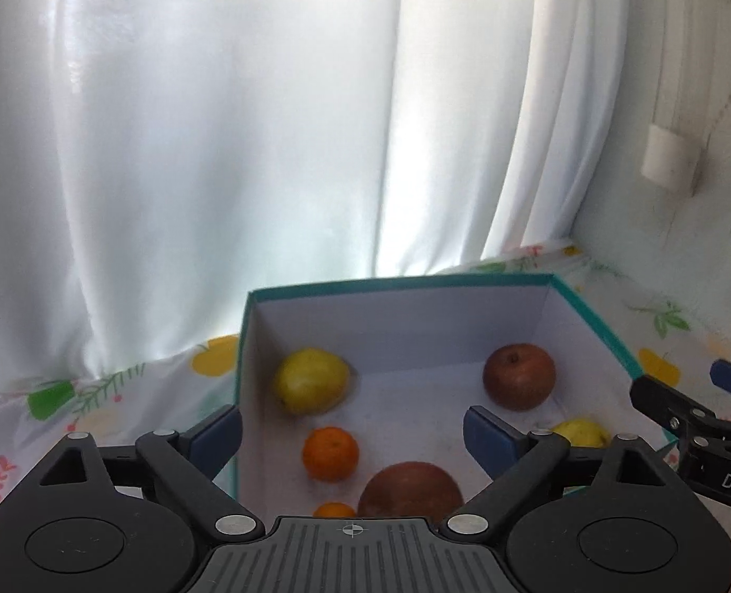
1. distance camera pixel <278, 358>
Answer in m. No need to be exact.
0.34 m
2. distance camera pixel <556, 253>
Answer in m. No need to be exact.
0.60 m
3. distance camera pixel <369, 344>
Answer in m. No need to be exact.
0.35 m
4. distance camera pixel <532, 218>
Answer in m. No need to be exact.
0.57 m
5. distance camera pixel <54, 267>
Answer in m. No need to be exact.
0.26 m
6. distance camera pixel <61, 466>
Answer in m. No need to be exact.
0.07 m
